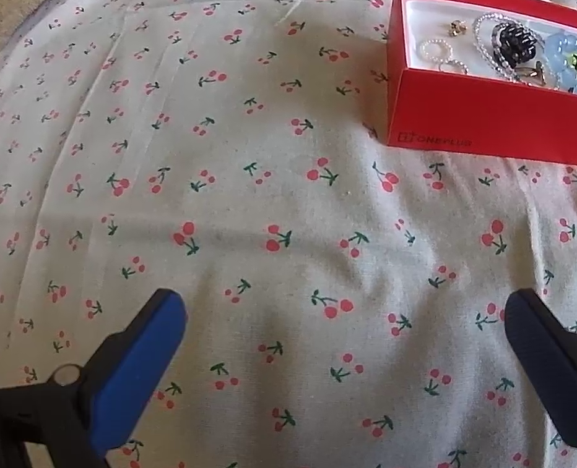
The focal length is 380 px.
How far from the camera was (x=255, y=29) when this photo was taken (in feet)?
0.79

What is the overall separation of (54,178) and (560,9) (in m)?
0.36

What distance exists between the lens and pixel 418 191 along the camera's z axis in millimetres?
187

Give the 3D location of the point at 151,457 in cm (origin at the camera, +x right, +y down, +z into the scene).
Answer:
(-6.7, 10.6, 14.8)

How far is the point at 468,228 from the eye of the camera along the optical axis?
0.18 meters

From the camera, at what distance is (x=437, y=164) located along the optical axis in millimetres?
192

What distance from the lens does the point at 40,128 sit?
254 millimetres

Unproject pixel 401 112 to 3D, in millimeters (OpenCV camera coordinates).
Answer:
(54, -59, 173)

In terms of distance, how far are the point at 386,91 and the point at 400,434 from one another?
0.19 m

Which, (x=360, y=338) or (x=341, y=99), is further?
(x=341, y=99)

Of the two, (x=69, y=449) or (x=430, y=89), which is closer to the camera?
(x=69, y=449)

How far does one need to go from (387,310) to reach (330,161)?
80 mm

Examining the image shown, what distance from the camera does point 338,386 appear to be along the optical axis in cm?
15.4

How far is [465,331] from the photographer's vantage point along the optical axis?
0.518 ft

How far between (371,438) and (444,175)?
0.14 m

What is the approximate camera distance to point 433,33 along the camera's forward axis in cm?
18.3

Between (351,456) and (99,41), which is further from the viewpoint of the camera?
(99,41)

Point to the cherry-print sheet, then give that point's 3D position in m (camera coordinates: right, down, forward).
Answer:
(297, 180), at (0.004, -0.027, 0.191)
